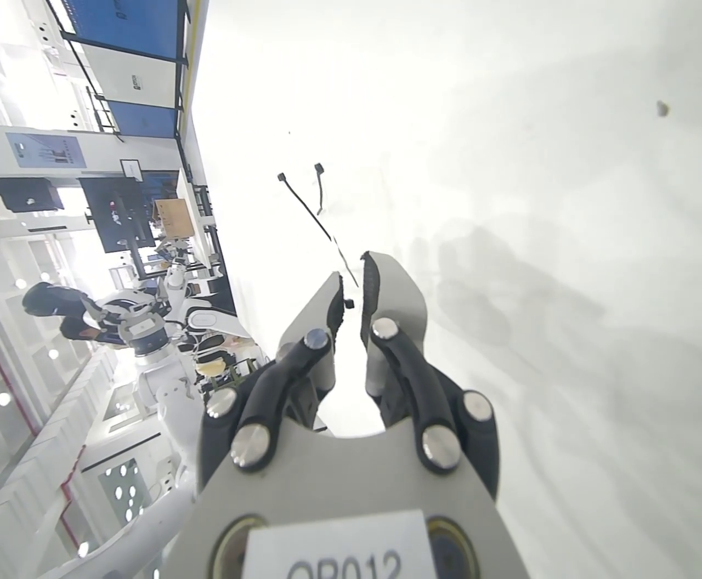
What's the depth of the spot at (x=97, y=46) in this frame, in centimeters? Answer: ~227.2 centimeters
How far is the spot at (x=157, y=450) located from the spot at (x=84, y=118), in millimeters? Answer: ~5202 millimeters
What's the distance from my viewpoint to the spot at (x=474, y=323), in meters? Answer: ~0.128 meters
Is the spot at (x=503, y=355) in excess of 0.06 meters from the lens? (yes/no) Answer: yes
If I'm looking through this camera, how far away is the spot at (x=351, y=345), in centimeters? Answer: ~23.9 centimeters
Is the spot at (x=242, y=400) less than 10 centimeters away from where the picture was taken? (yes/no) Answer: yes
